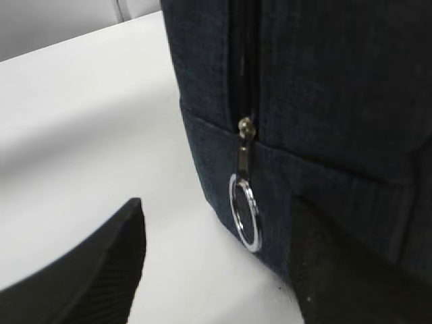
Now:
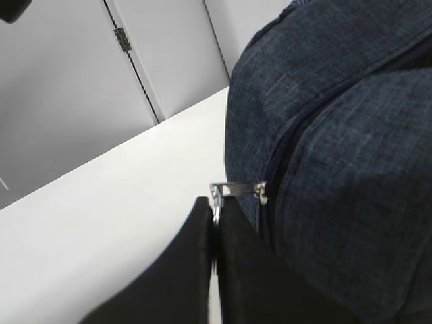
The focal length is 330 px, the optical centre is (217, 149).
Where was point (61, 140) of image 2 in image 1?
[5, 22]
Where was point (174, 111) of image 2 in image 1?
[142, 13]
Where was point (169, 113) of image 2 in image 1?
[136, 13]
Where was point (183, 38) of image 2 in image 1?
out of view
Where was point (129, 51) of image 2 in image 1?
out of view
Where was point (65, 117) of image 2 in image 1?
out of view
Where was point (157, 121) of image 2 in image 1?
[122, 19]
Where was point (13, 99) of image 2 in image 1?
out of view
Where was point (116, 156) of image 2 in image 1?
[67, 49]
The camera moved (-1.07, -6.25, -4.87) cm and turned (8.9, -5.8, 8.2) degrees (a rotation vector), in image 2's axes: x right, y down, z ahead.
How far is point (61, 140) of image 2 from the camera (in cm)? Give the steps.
Match in image 1: (5, 22)
Lens distortion: small
Corrected for the turn = (5, 22) rotated by (-8.9, 5.8, -8.2) degrees = (46, 109)
Shift in y = 109 − 140 = -31 px
Pixels from centre = 109 − 149 = -40 px
Depth = (focal length × move down − pixels from centre × move ahead) ÷ shift = (330 × (-6.25) − (-40) × (-4.87)) ÷ (-31) = (-2062.5 − 194.8) ÷ (-31) = -2257.3 ÷ (-31) = 72.8 cm
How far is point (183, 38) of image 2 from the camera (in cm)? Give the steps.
Match in image 1: out of view, so can't triangulate
Estimated depth ≈ 80.1 cm
